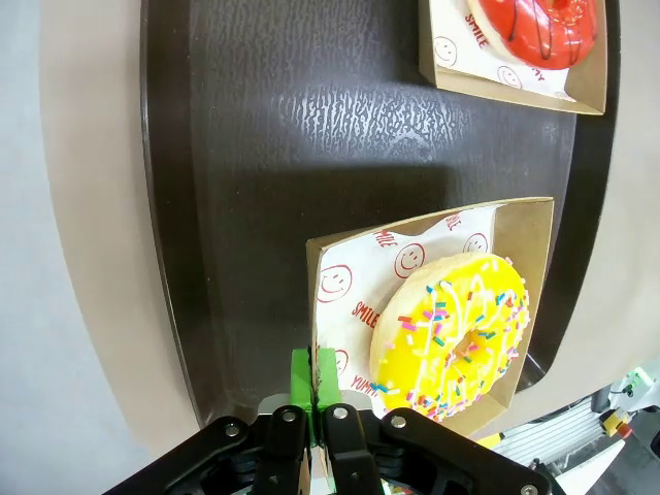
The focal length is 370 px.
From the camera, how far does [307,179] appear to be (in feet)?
0.654

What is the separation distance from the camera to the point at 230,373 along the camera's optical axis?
0.243 m

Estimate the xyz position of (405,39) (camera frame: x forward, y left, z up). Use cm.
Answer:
(17.7, -4.5, 11.7)

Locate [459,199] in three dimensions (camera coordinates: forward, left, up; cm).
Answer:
(22.3, -8.6, 3.5)

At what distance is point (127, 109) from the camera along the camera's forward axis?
16.4 cm

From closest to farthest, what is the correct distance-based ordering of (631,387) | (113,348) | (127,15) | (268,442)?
(268,442), (127,15), (113,348), (631,387)

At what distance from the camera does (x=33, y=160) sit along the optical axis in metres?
0.160

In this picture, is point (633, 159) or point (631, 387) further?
point (631, 387)

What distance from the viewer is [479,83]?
17.5 centimetres

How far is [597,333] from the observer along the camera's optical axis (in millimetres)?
334

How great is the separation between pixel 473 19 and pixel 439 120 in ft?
0.210

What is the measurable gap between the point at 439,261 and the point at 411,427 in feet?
0.289

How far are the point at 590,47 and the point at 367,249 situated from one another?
0.186 m

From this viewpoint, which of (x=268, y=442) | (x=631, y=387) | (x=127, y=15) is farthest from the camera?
(x=631, y=387)

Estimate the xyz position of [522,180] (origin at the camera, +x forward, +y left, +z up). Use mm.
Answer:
(227, -135, 50)

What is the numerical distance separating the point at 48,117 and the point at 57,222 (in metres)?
0.060

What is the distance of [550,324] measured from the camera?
0.275 m

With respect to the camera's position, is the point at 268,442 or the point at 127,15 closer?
the point at 268,442

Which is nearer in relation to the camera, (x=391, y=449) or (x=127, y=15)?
(x=391, y=449)

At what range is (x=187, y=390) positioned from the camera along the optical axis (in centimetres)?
24.4

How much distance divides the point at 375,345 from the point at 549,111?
0.195 metres

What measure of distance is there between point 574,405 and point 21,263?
95.5 cm

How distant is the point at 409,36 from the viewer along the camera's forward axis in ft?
0.580
